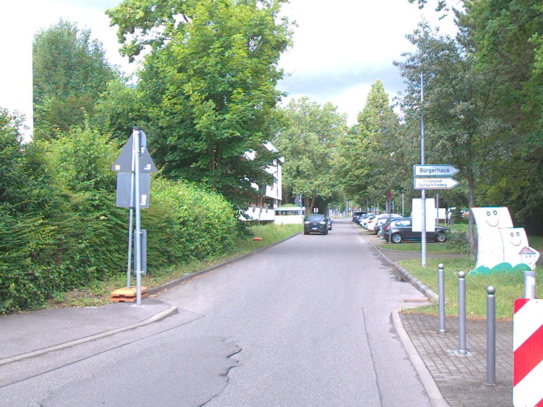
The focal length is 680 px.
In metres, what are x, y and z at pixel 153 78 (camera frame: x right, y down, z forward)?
(-5.06, -5.14, 29.29)

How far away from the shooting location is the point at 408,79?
21802mm

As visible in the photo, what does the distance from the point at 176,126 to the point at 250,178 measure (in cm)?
384

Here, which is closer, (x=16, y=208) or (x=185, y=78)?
(x=16, y=208)

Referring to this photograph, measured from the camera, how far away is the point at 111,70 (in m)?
35.0

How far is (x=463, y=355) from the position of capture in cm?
765

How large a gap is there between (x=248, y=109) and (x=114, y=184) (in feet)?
40.6

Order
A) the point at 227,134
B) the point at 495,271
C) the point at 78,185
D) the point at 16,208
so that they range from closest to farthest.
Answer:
the point at 16,208
the point at 78,185
the point at 495,271
the point at 227,134

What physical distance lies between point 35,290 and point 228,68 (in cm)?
1951

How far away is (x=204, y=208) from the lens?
2224 cm

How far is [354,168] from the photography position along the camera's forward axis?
198 ft

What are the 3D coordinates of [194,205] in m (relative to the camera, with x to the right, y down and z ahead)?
(-2.28, 0.05, 20.00)

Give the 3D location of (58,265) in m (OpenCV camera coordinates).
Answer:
(-3.70, 1.03, 11.89)

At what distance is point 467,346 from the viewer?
26.8 feet

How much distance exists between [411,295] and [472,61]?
33.0 feet

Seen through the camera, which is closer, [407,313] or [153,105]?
[407,313]

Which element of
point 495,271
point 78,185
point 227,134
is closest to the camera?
point 78,185

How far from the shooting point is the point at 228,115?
91.3 feet

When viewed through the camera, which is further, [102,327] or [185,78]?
[185,78]

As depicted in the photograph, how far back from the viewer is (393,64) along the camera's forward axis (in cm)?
2340

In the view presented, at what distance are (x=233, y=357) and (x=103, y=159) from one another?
23.3 feet

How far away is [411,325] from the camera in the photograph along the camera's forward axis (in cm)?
987

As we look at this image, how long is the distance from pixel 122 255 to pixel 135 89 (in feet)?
58.6
